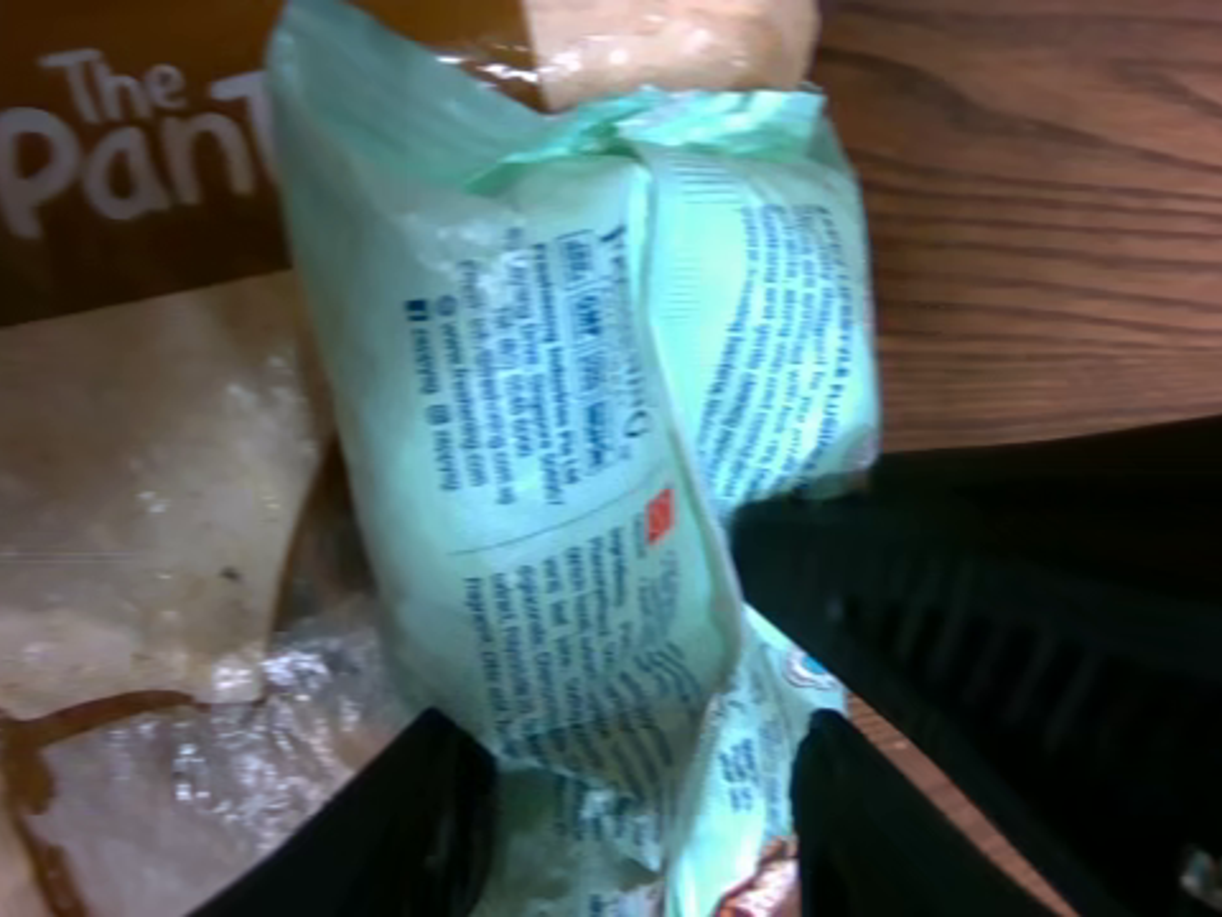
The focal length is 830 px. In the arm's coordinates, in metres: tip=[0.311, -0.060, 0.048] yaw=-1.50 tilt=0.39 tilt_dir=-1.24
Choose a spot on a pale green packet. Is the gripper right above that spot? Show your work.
Pale green packet: pixel (571, 459)
Spot straight below the gripper: (598, 729)
Error right in the image: about -0.001 m
Error up in the image: about 0.033 m
Image right, in the arm's axes = (cos(yaw), sin(yaw)) = (cos(-1.50), sin(-1.50)) = (0.071, -0.997)
Image up, in the arm's axes = (-sin(yaw), cos(yaw)) = (0.997, 0.071)
Move = error right * image right + error up * image up = -0.001 * (0.071, -0.997) + 0.033 * (0.997, 0.071) = (0.033, 0.003) m
New position = tip + move = (0.311, -0.060) + (0.033, 0.003) = (0.344, -0.057) m
Distance to move = sqrt(0.033^2 + 0.003^2) = 0.033 m
Lined up (within 0.02 m)? 0.033 >= 0.02, so no
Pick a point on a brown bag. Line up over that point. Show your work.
Brown bag: pixel (62, 233)
Spot straight below the gripper: (598, 729)
Error right in the image: about -0.055 m
Error up in the image: about 0.055 m
Image right, in the arm's axes = (cos(yaw), sin(yaw)) = (cos(-1.50), sin(-1.50)) = (0.071, -0.997)
Image up, in the arm's axes = (-sin(yaw), cos(yaw)) = (0.997, 0.071)
Move = error right * image right + error up * image up = -0.055 * (0.071, -0.997) + 0.055 * (0.997, 0.071) = (0.051, 0.059) m
New position = tip + move = (0.311, -0.060) + (0.051, 0.059) = (0.362, -0.001) m
Distance to move = sqrt(0.051^2 + 0.059^2) = 0.078 m
Lined up before the move (within 0.02 m)? 0.078 >= 0.02, so no
